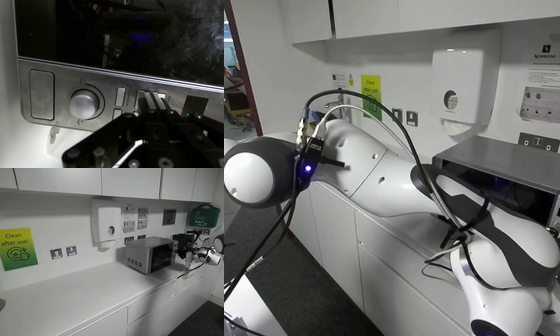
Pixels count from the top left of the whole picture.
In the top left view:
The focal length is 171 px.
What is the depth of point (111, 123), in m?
0.112
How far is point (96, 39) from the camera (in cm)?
17.2
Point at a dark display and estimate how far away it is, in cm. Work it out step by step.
Location: (195, 104)
Edge pixels: (184, 104), (204, 110)
Span in the image = √((204 - 184)² + (110 - 104)²) = 21 px
Actual span ≈ 2.4 cm
Distance = focal length · actual span / span in the image = 171 · 2.4 / 21 = 19.5 cm
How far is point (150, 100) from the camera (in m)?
0.150
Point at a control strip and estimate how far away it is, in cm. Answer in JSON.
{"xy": [106, 85], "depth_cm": 18.6}
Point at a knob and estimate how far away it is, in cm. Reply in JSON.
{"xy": [83, 104], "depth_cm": 18.3}
